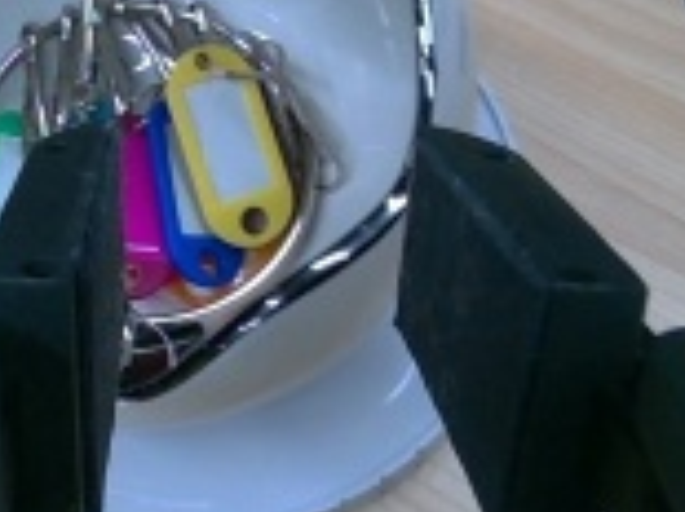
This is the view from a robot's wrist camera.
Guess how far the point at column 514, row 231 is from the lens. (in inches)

Maybe 3.4 inches.

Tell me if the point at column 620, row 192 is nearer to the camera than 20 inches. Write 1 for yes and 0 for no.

1

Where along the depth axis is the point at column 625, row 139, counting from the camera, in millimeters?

Roughly 270 millimeters from the viewpoint.

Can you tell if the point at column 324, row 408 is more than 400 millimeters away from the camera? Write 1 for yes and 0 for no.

0

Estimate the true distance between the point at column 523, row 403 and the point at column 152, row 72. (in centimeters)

Roughly 17.2 centimeters.

